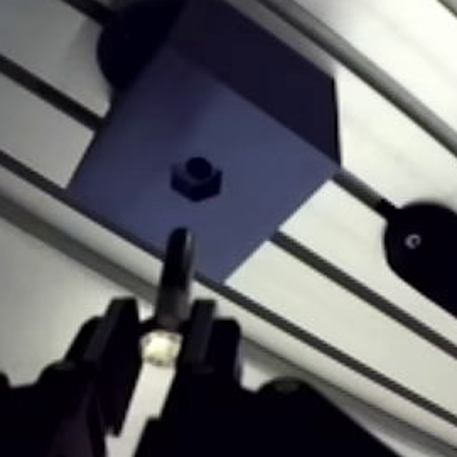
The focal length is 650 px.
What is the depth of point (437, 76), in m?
0.271
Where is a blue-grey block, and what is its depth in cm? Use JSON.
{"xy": [225, 103], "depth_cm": 21.0}
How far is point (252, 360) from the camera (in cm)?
39.6
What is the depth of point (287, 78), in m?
0.241
